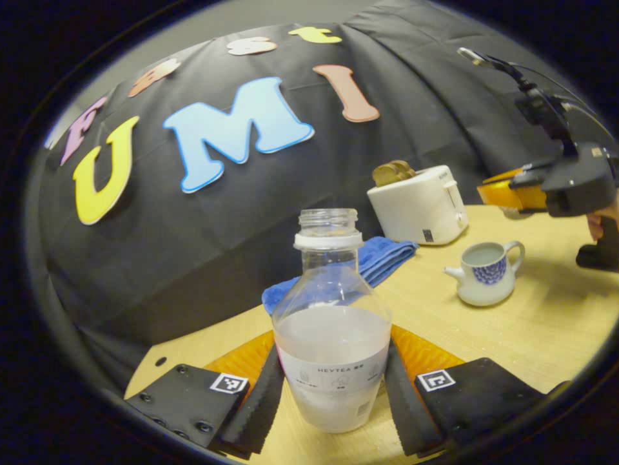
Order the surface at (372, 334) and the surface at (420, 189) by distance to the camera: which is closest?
surface at (372, 334)

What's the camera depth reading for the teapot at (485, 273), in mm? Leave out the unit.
174

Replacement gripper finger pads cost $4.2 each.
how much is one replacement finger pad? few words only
$4.2 each

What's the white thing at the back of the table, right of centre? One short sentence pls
It's a toaster with bread sticking out of the top.

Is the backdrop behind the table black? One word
Yes

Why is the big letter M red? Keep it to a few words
It's not red, it's blue.

